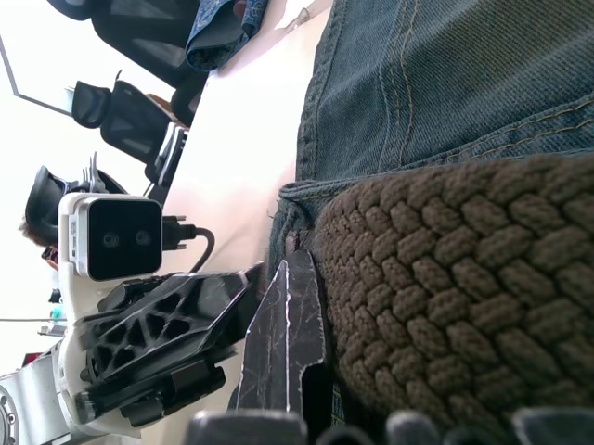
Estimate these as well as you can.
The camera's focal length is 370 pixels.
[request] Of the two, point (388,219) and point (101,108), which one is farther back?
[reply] Point (101,108)
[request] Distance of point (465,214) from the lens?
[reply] 6.2 centimeters
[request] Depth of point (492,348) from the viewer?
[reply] 5.9 centimeters
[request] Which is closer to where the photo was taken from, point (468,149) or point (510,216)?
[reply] Point (510,216)
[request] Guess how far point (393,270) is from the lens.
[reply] 6.3 centimeters
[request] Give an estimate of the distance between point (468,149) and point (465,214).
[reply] 7.8 centimeters
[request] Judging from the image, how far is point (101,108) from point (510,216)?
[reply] 175.3 centimeters
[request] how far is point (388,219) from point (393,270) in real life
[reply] 0.9 centimeters
